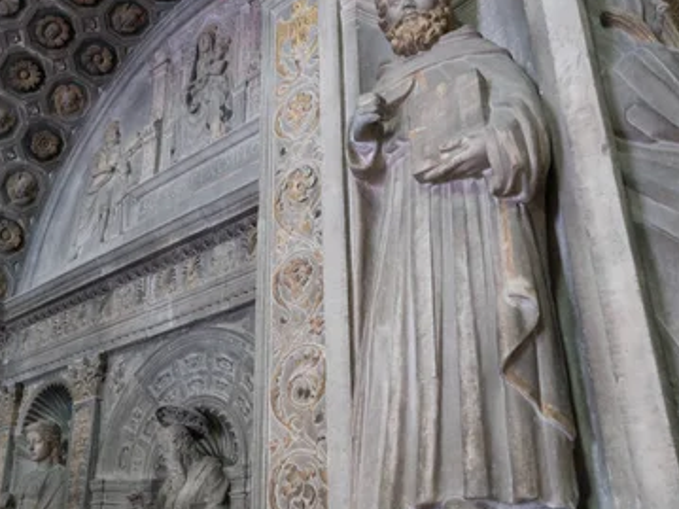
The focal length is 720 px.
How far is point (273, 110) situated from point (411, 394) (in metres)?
1.59

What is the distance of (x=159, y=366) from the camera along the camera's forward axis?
498 cm

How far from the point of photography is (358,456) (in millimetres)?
2134

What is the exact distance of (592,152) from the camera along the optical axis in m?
2.09

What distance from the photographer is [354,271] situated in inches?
97.4

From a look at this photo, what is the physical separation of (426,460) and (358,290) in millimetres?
718

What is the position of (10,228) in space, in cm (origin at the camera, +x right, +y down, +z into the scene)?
(-312, -26, 652)

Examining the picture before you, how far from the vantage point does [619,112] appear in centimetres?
220

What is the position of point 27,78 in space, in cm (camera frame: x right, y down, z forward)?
(-281, -159, 628)

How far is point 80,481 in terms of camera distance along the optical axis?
4902 mm

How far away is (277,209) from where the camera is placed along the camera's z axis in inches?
115

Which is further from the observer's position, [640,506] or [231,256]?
[231,256]

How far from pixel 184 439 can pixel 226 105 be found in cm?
269

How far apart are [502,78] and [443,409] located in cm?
104

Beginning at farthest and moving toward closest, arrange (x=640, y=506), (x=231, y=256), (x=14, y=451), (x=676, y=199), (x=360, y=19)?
(x=14, y=451)
(x=231, y=256)
(x=360, y=19)
(x=676, y=199)
(x=640, y=506)

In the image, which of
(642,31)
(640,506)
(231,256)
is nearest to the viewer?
(640,506)

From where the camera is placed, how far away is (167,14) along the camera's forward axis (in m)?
6.40

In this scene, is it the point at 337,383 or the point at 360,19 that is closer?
the point at 337,383

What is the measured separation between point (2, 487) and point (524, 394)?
515cm

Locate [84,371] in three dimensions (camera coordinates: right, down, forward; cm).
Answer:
(-196, 90, 530)

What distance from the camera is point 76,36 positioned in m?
6.29

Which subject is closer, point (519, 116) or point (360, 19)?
point (519, 116)

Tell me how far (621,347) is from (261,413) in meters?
1.28
